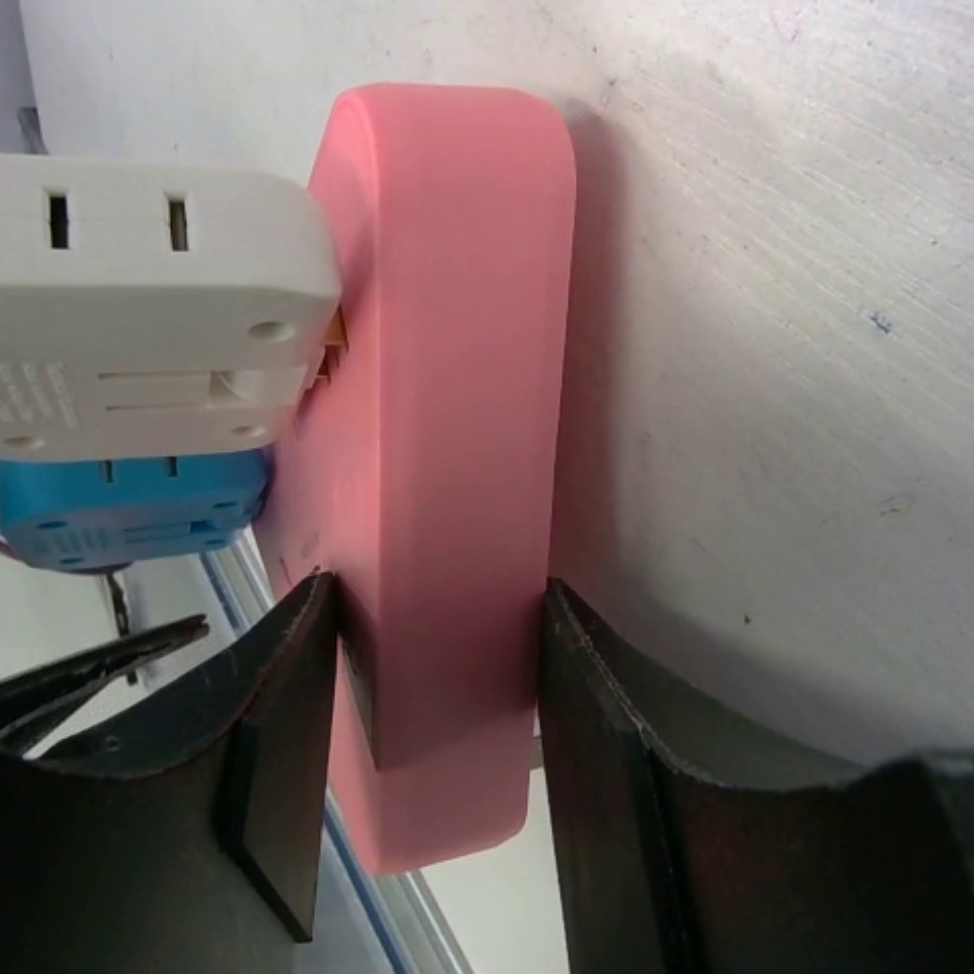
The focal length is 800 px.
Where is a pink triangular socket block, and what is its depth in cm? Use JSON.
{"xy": [414, 465], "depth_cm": 11.6}
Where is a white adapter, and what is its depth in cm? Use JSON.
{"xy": [67, 309], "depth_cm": 9.0}
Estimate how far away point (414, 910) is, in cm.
29.1
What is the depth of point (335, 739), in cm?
15.6
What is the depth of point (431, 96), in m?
0.106
